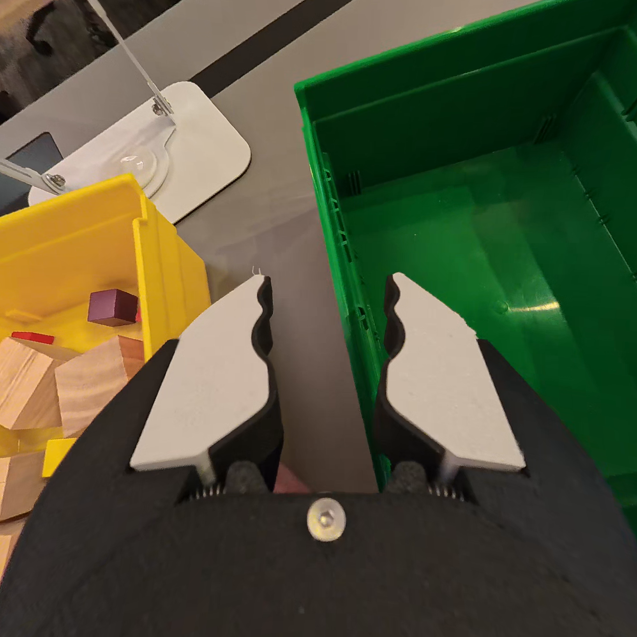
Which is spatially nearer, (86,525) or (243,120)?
(86,525)

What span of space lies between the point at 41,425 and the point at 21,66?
2403 millimetres

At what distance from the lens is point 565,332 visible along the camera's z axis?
0.694ft

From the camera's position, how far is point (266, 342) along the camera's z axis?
0.351 feet

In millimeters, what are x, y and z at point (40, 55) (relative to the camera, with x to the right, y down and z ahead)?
(-1455, -1387, 1626)

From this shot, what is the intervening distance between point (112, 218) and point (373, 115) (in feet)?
0.632

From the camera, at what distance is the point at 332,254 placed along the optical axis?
0.487 feet

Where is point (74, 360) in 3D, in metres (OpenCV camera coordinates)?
(-0.169, 0.028, 0.228)

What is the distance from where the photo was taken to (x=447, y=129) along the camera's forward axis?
8.86 inches

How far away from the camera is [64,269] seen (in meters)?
0.254

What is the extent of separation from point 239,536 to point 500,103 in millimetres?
285

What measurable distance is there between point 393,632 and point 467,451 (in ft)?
0.108

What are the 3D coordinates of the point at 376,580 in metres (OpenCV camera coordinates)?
(0.008, 0.036, 0.045)

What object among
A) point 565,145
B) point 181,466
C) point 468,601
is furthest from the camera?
point 565,145

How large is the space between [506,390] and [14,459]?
1.021ft

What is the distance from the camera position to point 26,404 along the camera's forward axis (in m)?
0.226

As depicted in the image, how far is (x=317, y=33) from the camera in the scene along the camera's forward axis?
0.332 metres

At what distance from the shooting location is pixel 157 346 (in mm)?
168

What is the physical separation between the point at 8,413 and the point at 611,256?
1.428ft

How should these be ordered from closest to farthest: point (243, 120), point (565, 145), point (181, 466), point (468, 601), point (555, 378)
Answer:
point (468, 601) → point (181, 466) → point (555, 378) → point (565, 145) → point (243, 120)

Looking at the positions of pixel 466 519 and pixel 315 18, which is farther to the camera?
pixel 315 18

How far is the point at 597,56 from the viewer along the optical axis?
18.9cm

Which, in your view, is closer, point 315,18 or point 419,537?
point 419,537
